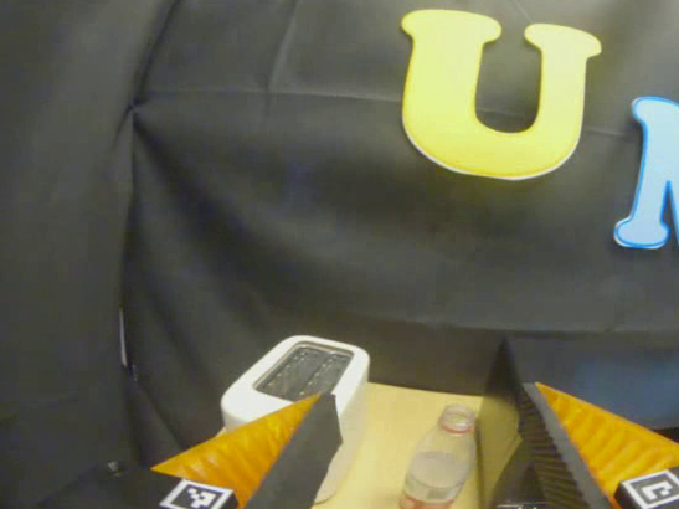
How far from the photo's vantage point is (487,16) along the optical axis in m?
0.54

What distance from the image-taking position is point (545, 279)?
2.043ft

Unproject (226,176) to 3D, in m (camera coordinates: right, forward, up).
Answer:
(-0.209, 0.688, 0.153)

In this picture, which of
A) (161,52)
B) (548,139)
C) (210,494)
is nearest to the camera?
(210,494)

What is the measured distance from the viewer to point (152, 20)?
1.833ft

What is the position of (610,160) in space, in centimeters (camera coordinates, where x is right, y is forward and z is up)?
(45.5, 54.2, 17.7)

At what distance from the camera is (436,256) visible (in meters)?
0.65

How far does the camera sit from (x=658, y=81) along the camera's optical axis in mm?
480

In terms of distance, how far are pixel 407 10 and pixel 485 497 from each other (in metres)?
0.86

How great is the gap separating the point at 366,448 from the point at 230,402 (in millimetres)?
260

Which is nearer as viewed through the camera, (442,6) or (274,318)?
(442,6)

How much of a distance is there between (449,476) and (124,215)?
2.244 ft

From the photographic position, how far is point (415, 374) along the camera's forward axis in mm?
731

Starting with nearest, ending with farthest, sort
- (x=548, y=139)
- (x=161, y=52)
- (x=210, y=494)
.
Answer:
1. (x=210, y=494)
2. (x=548, y=139)
3. (x=161, y=52)

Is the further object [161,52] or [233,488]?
[161,52]

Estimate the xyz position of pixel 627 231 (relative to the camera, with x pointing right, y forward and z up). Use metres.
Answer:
(0.502, 0.564, 0.037)

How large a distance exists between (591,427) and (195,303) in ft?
2.57

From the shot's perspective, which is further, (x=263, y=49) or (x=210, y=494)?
(x=263, y=49)

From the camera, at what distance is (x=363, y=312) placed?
709mm

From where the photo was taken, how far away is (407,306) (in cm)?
68.8

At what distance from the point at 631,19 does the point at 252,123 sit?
2.454 ft

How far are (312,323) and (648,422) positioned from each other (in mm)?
583

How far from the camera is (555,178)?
0.57 m
